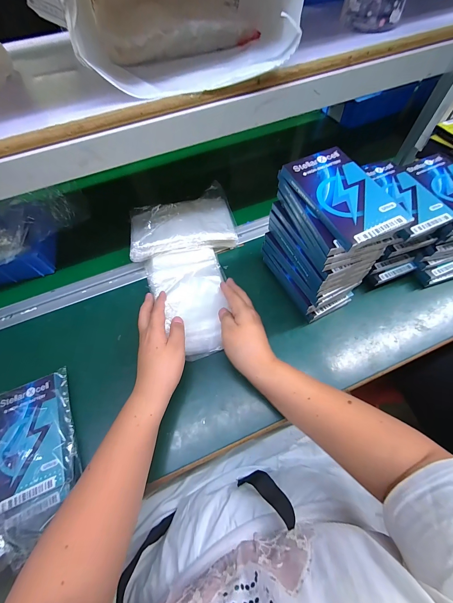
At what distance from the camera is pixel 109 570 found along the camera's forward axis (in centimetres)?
23.4

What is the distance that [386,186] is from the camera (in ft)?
1.20

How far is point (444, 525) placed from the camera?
17.1 cm

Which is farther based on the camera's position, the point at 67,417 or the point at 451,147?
the point at 451,147

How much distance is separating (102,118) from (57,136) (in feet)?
0.17

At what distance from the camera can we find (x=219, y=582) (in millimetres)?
198

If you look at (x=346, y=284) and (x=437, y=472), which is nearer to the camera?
(x=437, y=472)

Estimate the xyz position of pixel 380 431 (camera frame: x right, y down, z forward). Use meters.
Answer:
(0.156, 0.131, 0.254)

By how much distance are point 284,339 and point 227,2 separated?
520 mm

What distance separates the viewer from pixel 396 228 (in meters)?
0.26

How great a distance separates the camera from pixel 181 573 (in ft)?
0.94

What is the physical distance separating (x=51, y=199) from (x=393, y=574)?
0.54m

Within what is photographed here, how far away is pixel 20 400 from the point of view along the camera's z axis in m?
0.33

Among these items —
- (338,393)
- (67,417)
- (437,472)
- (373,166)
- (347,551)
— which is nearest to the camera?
(347,551)

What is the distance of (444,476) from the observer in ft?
0.68

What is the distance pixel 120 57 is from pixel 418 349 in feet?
1.82

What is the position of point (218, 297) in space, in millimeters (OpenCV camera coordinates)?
(-12, -6, 398)

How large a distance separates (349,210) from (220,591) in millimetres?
354

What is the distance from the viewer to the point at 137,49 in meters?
0.31

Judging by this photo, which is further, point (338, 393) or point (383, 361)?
point (383, 361)

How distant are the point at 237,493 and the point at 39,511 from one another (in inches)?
9.10

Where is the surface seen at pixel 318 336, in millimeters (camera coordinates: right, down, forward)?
(142, 53, 387)

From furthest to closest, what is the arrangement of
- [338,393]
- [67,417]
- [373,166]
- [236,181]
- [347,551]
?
[236,181] → [373,166] → [67,417] → [338,393] → [347,551]
